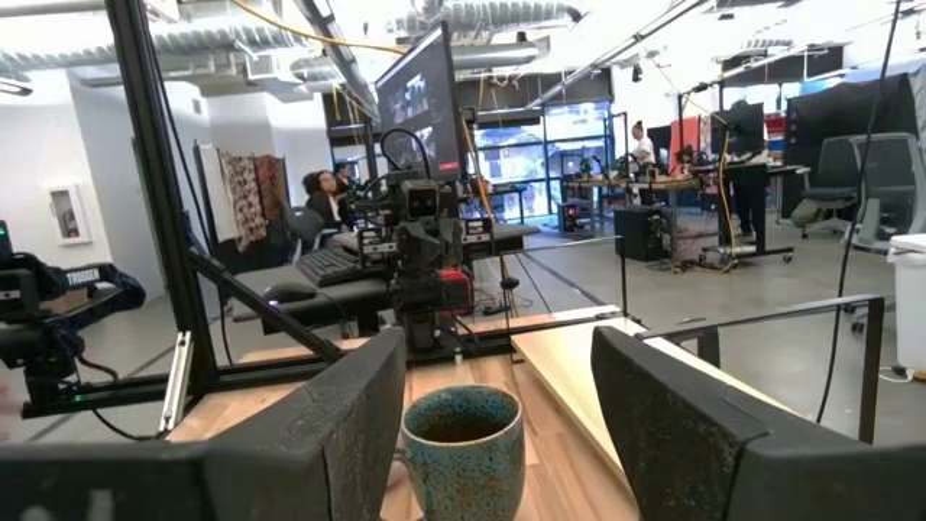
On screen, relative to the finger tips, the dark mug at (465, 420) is lower.
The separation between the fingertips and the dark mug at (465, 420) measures 34.5 cm.
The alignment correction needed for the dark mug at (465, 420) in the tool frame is 0.6 cm left and 23.1 cm down.
